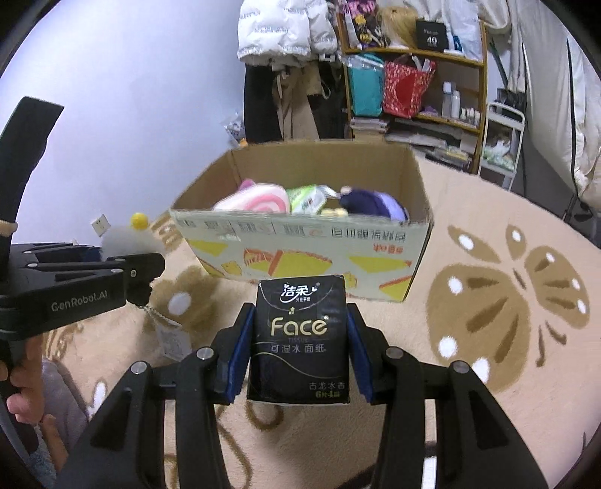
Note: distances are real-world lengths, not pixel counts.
Question: Measure the spot at pixel (424, 333) to the spot at pixel (444, 376), straight line.
Answer: ~15.1 cm

Question: I'd like the distance from the camera to the spot at pixel (120, 244).
Answer: ~13.5 cm

Question: is the camera less than 50 cm away from the spot at pixel (232, 70)
(yes/no)
Answer: No

Question: Find out if the spot at pixel (424, 333) is farther than 40 cm from the camera
(yes/no)
Answer: No

Question: Camera-wise, the spot at pixel (414, 212) or the spot at pixel (444, 376), which is closer?
Answer: The spot at pixel (444, 376)

Question: Which of the spot at pixel (299, 298) or the spot at pixel (202, 224) is the shorter distance from the camera?
Answer: The spot at pixel (299, 298)

